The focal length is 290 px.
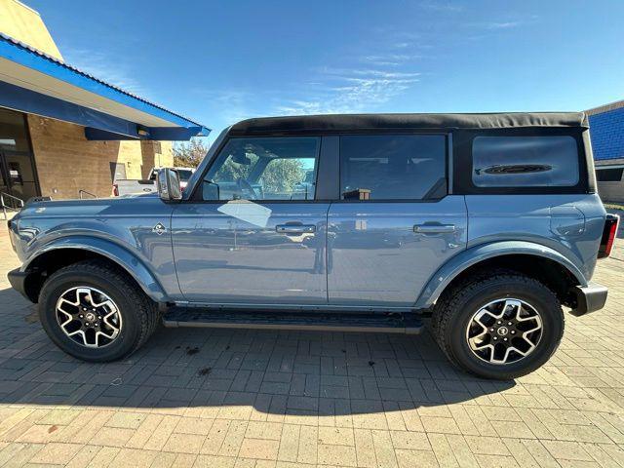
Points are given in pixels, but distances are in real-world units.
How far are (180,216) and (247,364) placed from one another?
4.66ft

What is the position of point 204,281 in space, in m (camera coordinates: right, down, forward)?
(-0.92, 0.40, 2.50)

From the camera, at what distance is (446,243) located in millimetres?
2256

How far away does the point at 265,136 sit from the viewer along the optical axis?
97.0 inches

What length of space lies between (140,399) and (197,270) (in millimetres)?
1034

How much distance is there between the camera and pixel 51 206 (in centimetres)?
261

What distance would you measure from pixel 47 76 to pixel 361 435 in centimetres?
957

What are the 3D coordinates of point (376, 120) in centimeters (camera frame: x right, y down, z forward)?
(53, -92, 237)

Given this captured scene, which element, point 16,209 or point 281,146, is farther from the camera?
point 16,209

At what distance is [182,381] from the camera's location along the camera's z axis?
2412 millimetres

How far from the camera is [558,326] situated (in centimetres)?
230

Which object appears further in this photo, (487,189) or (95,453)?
(487,189)

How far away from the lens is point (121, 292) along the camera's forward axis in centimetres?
250

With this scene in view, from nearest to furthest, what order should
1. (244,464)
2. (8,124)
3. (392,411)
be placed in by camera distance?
(244,464) → (392,411) → (8,124)

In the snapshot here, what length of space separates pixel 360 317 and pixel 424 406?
2.55 ft

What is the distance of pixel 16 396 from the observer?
225 centimetres

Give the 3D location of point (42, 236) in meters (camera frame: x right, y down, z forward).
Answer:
(-2.34, 0.02, 2.54)

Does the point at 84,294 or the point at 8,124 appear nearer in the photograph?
the point at 84,294

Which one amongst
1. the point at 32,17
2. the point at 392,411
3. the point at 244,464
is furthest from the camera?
the point at 32,17

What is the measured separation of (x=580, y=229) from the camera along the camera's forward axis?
2.19m

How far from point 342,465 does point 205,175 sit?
2.28m

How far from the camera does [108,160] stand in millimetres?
14258

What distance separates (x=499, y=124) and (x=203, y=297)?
2.81 meters
